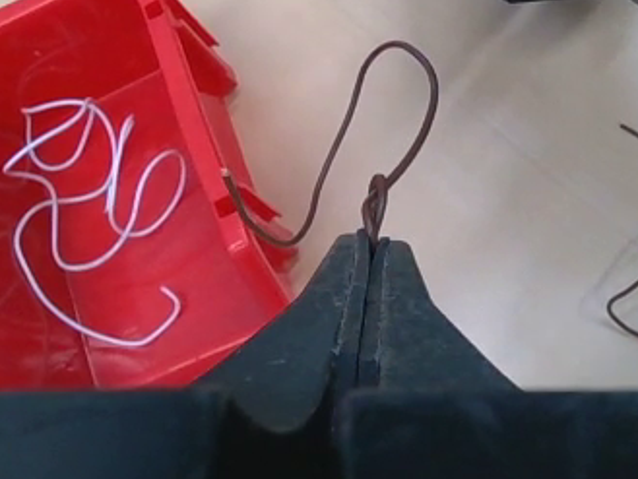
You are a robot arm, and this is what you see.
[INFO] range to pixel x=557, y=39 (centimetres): 33.1
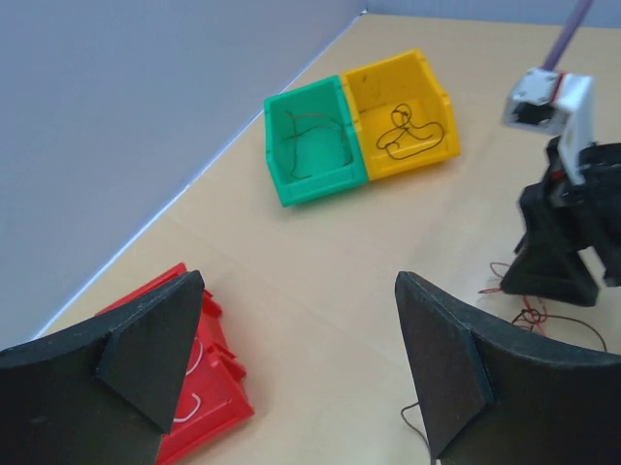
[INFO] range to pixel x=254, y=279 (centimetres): 49.2
